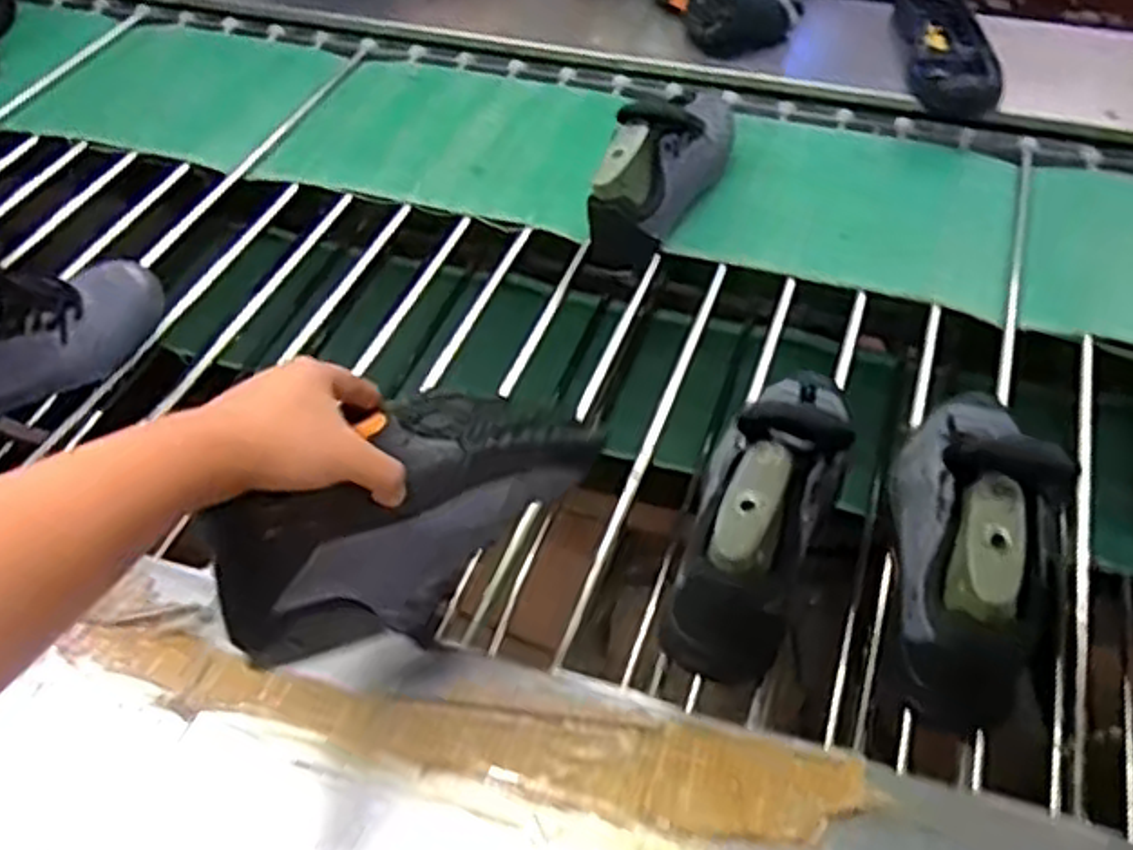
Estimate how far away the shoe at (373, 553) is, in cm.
63.8
